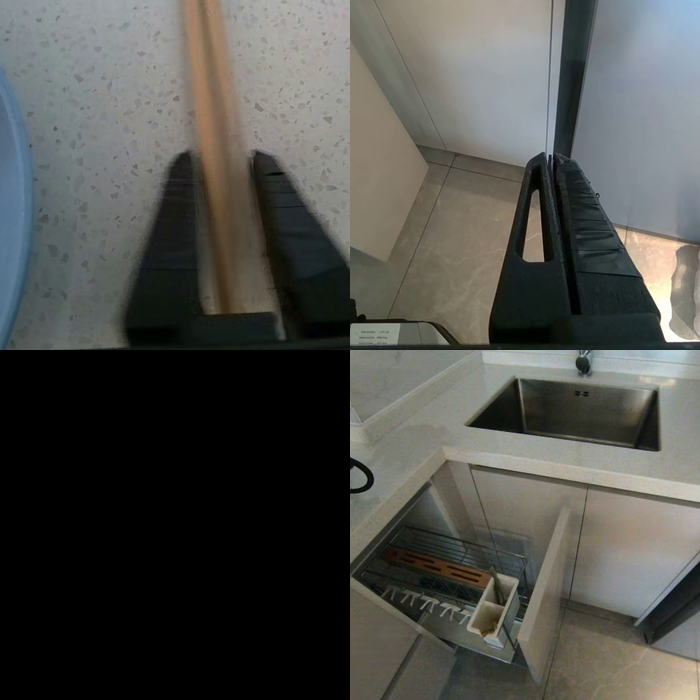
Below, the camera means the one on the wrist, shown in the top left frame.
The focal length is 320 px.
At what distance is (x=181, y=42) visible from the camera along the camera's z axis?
13.1 cm

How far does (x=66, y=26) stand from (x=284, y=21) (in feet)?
0.304

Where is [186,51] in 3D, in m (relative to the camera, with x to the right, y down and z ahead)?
(0.005, -0.050, 0.130)

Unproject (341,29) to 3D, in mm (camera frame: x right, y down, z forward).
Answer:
(75, -66, 137)

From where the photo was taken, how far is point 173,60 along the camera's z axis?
13.1 cm

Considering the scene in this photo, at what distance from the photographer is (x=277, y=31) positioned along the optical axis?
13.7 centimetres

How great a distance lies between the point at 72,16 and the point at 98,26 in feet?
0.035

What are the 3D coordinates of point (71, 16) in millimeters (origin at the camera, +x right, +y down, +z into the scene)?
(-41, -63, 131)

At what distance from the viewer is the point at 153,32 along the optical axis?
0.132m

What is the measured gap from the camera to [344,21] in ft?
0.454

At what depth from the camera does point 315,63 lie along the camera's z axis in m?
0.134

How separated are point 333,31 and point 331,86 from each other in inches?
1.02

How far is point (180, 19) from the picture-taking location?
0.132 metres

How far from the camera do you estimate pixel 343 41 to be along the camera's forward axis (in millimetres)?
136

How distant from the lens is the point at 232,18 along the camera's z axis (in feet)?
0.452
